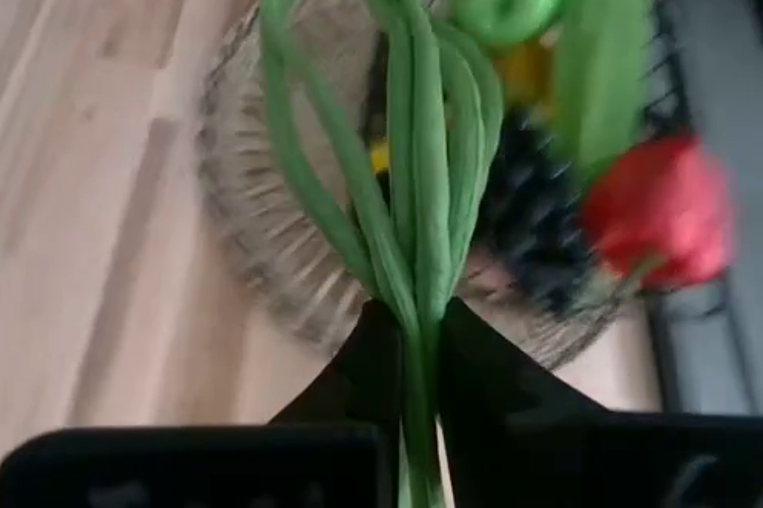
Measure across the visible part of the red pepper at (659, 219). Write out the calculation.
Real size ≈ 8.2 cm
Edges: (640, 144), (676, 285)
Size in pixels = √((676 − 640)² + (285 − 144)²) = 146 px
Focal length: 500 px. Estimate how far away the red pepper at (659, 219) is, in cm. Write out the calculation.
Distance from the camera = focal length × real size / size in pixels = 500 × 8.2 / 146 = 28.1 cm
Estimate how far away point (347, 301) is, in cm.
33.1
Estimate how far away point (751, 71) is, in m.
2.281
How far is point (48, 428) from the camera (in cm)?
25.5
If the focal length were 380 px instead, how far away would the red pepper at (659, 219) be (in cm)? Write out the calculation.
Distance from the camera = focal length × real size / size in pixels = 380 × 8.2 / 146 = 21.3 cm
